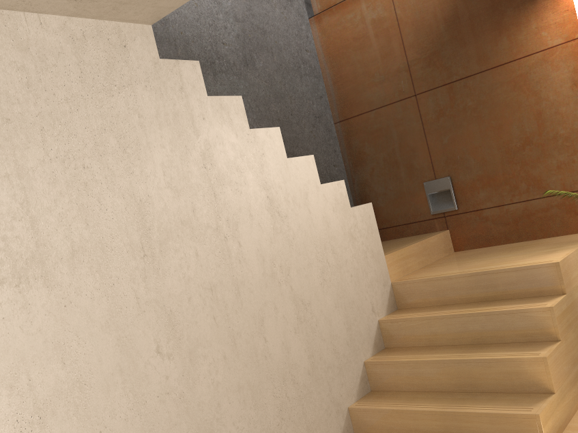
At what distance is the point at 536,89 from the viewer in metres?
4.19

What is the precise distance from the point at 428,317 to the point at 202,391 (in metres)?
1.52

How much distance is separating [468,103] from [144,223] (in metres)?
2.86

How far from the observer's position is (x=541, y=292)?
11.1 ft

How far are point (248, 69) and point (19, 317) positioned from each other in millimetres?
2894

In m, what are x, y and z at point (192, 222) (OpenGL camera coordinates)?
(-0.44, -0.03, -2.78)

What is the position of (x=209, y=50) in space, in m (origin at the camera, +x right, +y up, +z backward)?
(-0.56, 1.17, -4.24)

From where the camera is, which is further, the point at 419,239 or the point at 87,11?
the point at 419,239

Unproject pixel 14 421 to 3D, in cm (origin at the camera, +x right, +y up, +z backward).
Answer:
(-93, -70, -202)

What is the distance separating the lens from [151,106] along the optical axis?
2721 millimetres

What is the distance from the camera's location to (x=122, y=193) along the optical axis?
251 centimetres

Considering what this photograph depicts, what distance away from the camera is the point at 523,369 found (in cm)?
300

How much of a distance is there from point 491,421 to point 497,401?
0.14 meters

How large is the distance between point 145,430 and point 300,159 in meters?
1.73

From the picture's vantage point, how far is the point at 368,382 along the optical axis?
11.8 feet

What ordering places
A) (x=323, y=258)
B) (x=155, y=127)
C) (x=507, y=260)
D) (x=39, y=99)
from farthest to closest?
(x=507, y=260)
(x=323, y=258)
(x=155, y=127)
(x=39, y=99)

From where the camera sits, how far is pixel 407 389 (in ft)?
11.3

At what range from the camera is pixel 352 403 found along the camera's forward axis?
3.43m

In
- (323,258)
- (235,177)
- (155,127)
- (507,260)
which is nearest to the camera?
(155,127)

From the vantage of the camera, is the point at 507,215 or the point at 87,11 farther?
the point at 507,215

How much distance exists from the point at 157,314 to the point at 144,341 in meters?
0.13

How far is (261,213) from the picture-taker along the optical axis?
3.14 meters

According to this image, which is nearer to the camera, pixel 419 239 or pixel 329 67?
pixel 419 239
